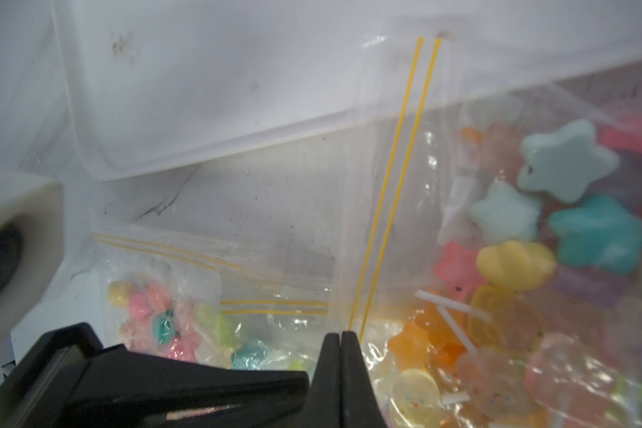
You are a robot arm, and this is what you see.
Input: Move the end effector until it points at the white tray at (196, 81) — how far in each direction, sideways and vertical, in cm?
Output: left: 9.2cm, up: 8.8cm
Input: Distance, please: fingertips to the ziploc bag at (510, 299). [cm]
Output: 6.5cm
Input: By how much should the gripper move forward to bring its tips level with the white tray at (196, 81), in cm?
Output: 10.7cm
